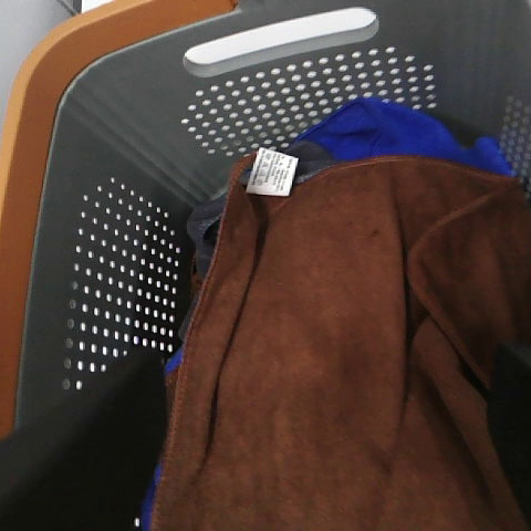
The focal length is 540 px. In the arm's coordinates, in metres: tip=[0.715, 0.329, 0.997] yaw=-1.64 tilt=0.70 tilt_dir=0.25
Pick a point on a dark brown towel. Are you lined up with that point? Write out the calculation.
Dark brown towel: at (351, 365)
Going straight down, the gripper lands at: (396, 398)
Gap right in the image ≈ -0.023 m
Gap up in the image ≈ 0.015 m
Image right, in the arm's axes = (cos(yaw), sin(yaw)) = (cos(-1.64), sin(-1.64)) = (-0.069, -0.998)
Image up, in the arm's axes = (-sin(yaw), cos(yaw)) = (0.998, -0.069)
Move = gap right · image right + gap up · image up = -0.023 · (-0.069, -0.998) + 0.015 · (0.998, -0.069) = (0.017, 0.022) m
Goal = tip + move = (0.715, 0.329) + (0.017, 0.022) = (0.732, 0.351) m
Distance to move = √(0.017² + 0.022²) = 0.028 m
Lined up (within 0.02 m)? 0.028 ≥ 0.02, so no
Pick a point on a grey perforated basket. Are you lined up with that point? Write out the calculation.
Grey perforated basket: at (118, 277)
Going straight down, the gripper lands at: (396, 398)
Gap right in the image ≈ -0.168 m
Gap up in the image ≈ 0.070 m
Image right, in the arm's axes = (cos(yaw), sin(yaw)) = (cos(-1.64), sin(-1.64)) = (-0.069, -0.998)
Image up, in the arm's axes = (-sin(yaw), cos(yaw)) = (0.998, -0.069)
Move = gap right · image right + gap up · image up = -0.168 · (-0.069, -0.998) + 0.070 · (0.998, -0.069) = (0.081, 0.163) m
Goal = tip + move = (0.715, 0.329) + (0.081, 0.163) = (0.796, 0.492) m
Distance to move = √(0.081² + 0.163²) = 0.182 m
Lined up (within 0.02 m)? 0.182 ≥ 0.02, so no
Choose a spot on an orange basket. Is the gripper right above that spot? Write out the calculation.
Orange basket: at (19, 221)
Going straight down, the gripper lands at: (396, 398)
Gap right in the image ≈ -0.175 m
Gap up in the image ≈ 0.081 m
Image right, in the arm's axes = (cos(yaw), sin(yaw)) = (cos(-1.64), sin(-1.64)) = (-0.069, -0.998)
Image up, in the arm's axes = (-sin(yaw), cos(yaw)) = (0.998, -0.069)
Move = gap right · image right + gap up · image up = -0.175 · (-0.069, -0.998) + 0.081 · (0.998, -0.069) = (0.093, 0.169) m
Goal = tip + move = (0.715, 0.329) + (0.093, 0.169) = (0.808, 0.498) m
Distance to move = √(0.093² + 0.169²) = 0.193 m
Lined up (within 0.02 m)? 0.193 ≥ 0.02, so no
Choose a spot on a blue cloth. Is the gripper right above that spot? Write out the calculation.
Blue cloth: at (373, 127)
Going straight down, the gripper lands at: (396, 398)
Gap right in the image ≈ -0.018 m
Gap up in the image ≈ 0.178 m
Image right, in the arm's axes = (cos(yaw), sin(yaw)) = (cos(-1.64), sin(-1.64)) = (-0.069, -0.998)
Image up, in the arm's axes = (-sin(yaw), cos(yaw)) = (0.998, -0.069)
Move = gap right · image right + gap up · image up = -0.018 · (-0.069, -0.998) + 0.178 · (0.998, -0.069) = (0.179, 0.006) m
Goal = tip + move = (0.715, 0.329) + (0.179, 0.006) = (0.894, 0.335) m
Distance to move = √(0.179² + 0.006²) = 0.179 m
Lined up (within 0.02 m)? 0.179 ≥ 0.02, so no
